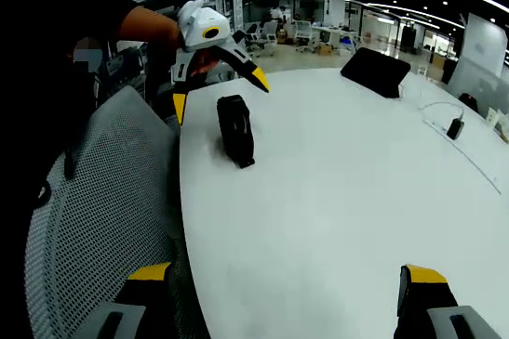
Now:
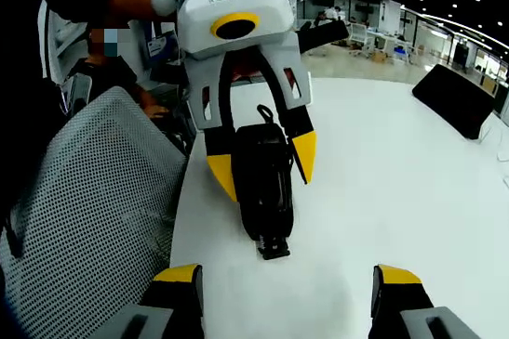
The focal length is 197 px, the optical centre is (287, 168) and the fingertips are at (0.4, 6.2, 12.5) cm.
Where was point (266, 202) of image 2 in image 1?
[238, 127]
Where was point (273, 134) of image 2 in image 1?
[240, 97]
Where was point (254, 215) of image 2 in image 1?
[233, 141]
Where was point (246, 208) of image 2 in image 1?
[225, 133]
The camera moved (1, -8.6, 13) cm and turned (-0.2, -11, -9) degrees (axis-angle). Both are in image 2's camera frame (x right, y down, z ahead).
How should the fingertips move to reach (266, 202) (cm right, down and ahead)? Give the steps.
Match in image 1: (238, 127)
Lens distortion: small
Corrected for the turn = (238, 127) rotated by (0.2, 11, 9) degrees = (283, 123)
Disparity in y = 123 - 202 = -79 px
Pixels from centre = 123 - 168 = -45 px
Depth = (focal length * move down - pixels from centre * move ahead) / disparity = (197 * (-8.6) - (-45) * 13) / (-79) = (-1694.2 - (-585)) / (-79) = -1109.2 / (-79) = 14.0 cm
Right of the camera = (x - centre x) * depth / focal length = (266 - 287) * 14.0 / 197 = -1.5 cm
Down from the camera = (y - centre y) * depth / focal length = (202 - 168) * 14.0 / 197 = 2.4 cm
Offset = (right, down, depth) - fingertips = (-1.5, 2.4, 14.0) - (0.4, 6.2, 12.5) = (-1.9, -3.8, 1.5) cm
Would closing now pinch that exact spot? no
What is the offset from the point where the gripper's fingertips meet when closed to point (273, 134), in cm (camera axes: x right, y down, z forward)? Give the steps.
Match in image 1: (240, 97)
Lens distortion: too large to triangulate
Estimated depth ≈ 15.4 cm
Right of the camera = (x - centre x) * depth / focal length = (273 - 287) * 15.4 / 197 = -1.1 cm
Down from the camera = (y - centre y) * depth / focal length = (134 - 168) * 15.4 / 197 = -2.7 cm
Offset = (right, down, depth) - fingertips = (-1.1, -2.7, 15.4) - (0.4, 6.2, 12.5) = (-1.5, -8.9, 2.9) cm
Would closing now pinch that exact spot? no
